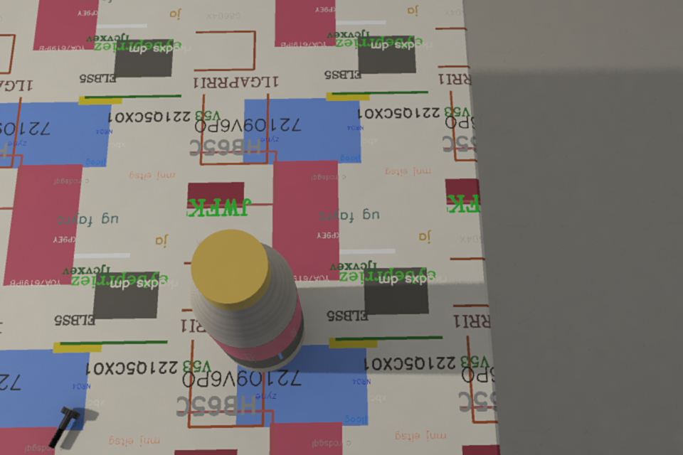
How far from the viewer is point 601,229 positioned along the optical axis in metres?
1.106

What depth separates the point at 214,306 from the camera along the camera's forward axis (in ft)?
1.019

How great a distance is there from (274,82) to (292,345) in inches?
6.77

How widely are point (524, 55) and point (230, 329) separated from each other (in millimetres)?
988

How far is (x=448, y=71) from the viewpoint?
0.473m

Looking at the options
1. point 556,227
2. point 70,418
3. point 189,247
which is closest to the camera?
point 70,418

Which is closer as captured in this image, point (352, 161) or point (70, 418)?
point (70, 418)

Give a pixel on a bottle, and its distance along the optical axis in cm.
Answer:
[247,300], 29.5 cm

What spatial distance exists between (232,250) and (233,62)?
21.1 cm

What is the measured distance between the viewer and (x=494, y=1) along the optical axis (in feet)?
4.026

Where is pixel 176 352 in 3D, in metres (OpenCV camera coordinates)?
(-0.091, 0.068, 0.419)

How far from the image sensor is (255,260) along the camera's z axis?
29.8 centimetres

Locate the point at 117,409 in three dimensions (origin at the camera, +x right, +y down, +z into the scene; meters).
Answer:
(-0.120, 0.097, 0.409)

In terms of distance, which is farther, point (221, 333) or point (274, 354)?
point (274, 354)

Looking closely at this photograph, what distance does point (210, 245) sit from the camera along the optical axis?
0.982ft

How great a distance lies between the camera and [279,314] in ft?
1.068

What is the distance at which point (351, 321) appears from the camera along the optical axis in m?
0.424
